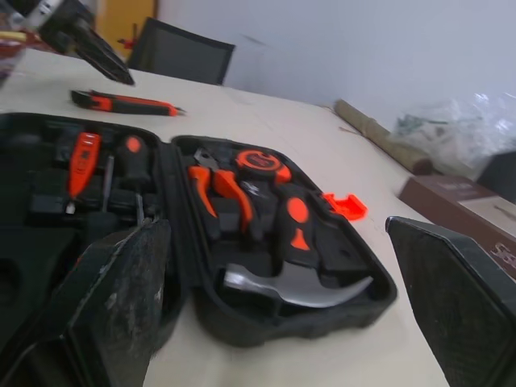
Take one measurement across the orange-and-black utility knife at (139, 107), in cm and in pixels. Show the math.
True size ≈ 15.0 cm
Edges: (71, 96), (182, 114)
Size in the image = √((182 - 71)² + (114 - 96)²) = 112 px
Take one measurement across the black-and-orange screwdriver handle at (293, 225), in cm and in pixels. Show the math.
True size ≈ 3.0 cm
Edges: (276, 226), (313, 225)
Size in the image = √((313 - 276)² + (226 - 225)²) = 37 px
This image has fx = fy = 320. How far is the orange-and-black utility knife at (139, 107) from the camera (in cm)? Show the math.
Depth = focal length · true size / size in the image = 320 · 15.0 / 112 = 42.9 cm
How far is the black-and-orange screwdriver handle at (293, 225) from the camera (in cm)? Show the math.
Depth = focal length · true size / size in the image = 320 · 3.0 / 37 = 25.9 cm
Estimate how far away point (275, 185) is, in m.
0.306
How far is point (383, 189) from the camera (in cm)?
46.4
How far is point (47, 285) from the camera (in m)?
0.155
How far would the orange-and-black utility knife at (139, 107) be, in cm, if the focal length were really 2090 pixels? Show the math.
Depth = focal length · true size / size in the image = 2090 · 15.0 / 112 = 279.9 cm
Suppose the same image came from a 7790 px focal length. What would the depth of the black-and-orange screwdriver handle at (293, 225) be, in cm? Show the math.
Depth = focal length · true size / size in the image = 7790 · 3.0 / 37 = 631.6 cm
